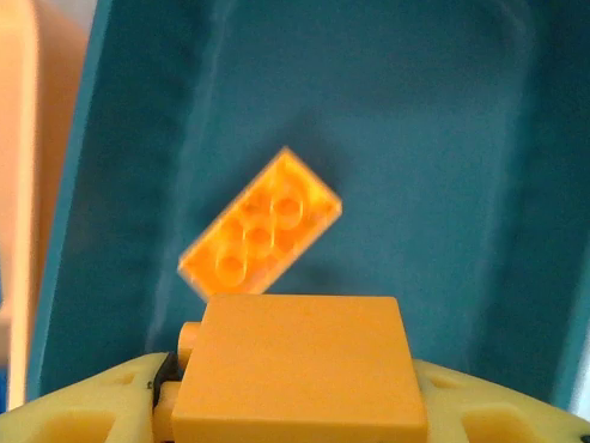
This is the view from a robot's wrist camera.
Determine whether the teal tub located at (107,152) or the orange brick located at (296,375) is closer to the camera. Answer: the orange brick
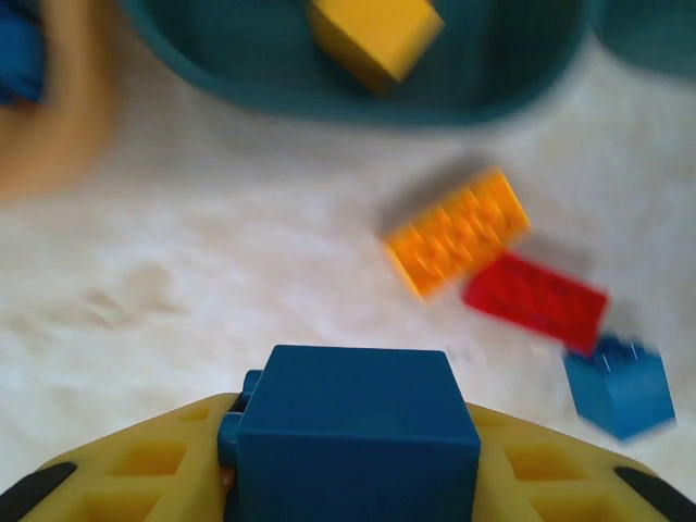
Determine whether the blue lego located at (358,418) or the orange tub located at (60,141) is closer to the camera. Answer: the blue lego
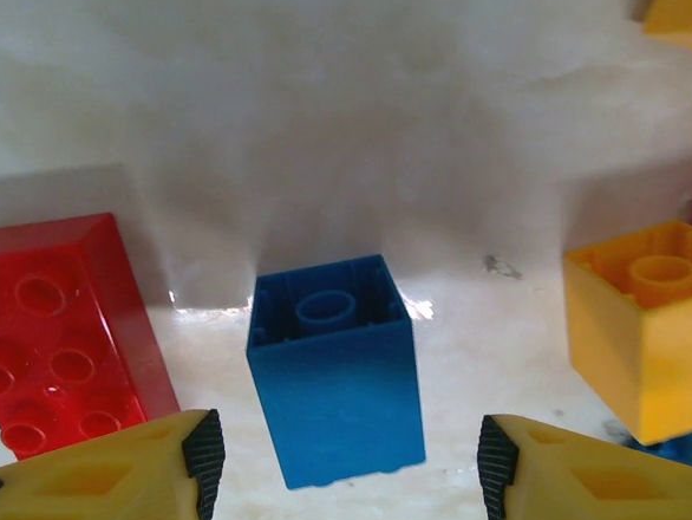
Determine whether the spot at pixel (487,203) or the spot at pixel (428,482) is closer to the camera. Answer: the spot at pixel (487,203)
